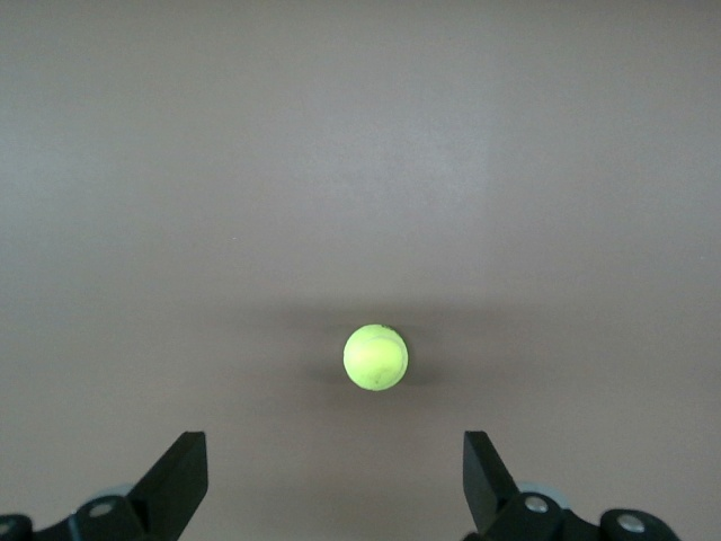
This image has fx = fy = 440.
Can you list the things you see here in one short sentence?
I can see a yellow-green tennis ball on a plain grey surface and two black gripper fingers.
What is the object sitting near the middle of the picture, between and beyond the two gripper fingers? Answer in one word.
Ball
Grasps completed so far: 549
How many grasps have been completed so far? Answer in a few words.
549 grasps
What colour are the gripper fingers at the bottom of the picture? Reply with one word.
Black
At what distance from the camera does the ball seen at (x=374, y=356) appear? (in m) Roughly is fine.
0.43
